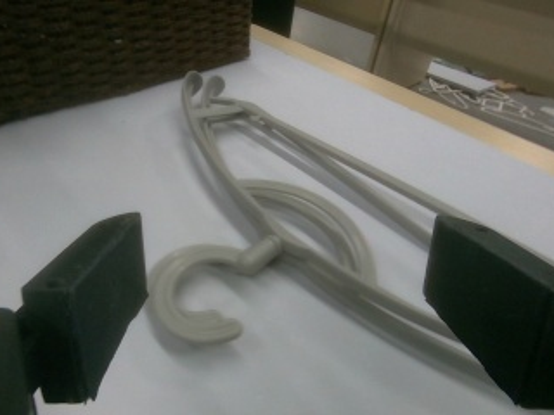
The distance of the spot at pixel (x=215, y=338) from the hooks at (x=167, y=303) is about 36 mm.
Looking through the camera, the hooks at (x=167, y=303) are about 207 mm away.
Of the two, the spot at pixel (x=284, y=54) and the spot at pixel (x=179, y=142), the farther is the spot at pixel (x=284, y=54).
When the spot at pixel (x=217, y=147) and the spot at pixel (x=248, y=85) are compared by distance to the camera, the closer is the spot at pixel (x=217, y=147).
The image puts the spot at pixel (x=215, y=338) at a depth of 192 mm.
Of the pair the spot at pixel (x=220, y=237) and the spot at pixel (x=163, y=310), the one farther out is the spot at pixel (x=220, y=237).
